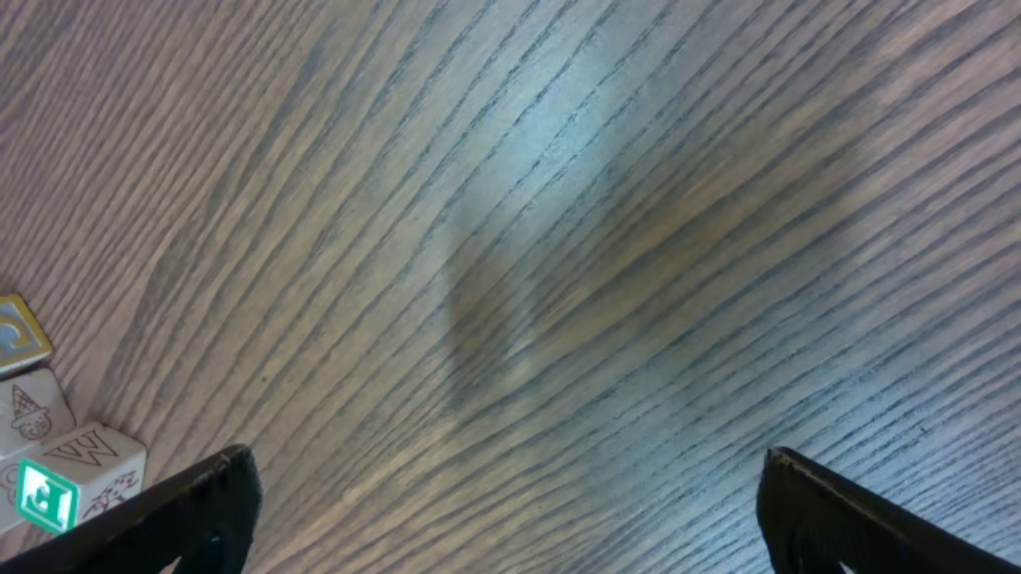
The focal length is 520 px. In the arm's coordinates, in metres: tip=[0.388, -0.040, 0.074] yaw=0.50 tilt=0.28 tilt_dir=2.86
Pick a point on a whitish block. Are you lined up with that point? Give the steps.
Whitish block: at (37, 420)
Spot straight below the gripper: (557, 332)
Offset right in the image ≈ -0.227 m
Offset up in the image ≈ -0.055 m
Image right, in the arm's axes = (cos(yaw), sin(yaw)) = (cos(0.50), sin(0.50)) = (0.878, 0.479)
Image up, in the arm's axes = (-sin(yaw), cos(yaw)) = (-0.479, 0.878)
Move = offset right × image right + offset up × image up = -0.227 × (0.878, 0.479) + (-0.055) × (-0.479, 0.878) = (-0.173, -0.157) m
Goal = tip + move = (0.388, -0.040) + (-0.173, -0.157) = (0.215, -0.197) m
Distance to move = √((-0.173)² + (-0.157)²) = 0.234 m
Lined up (within 0.02 m)? 0.234 ≥ 0.02, so no
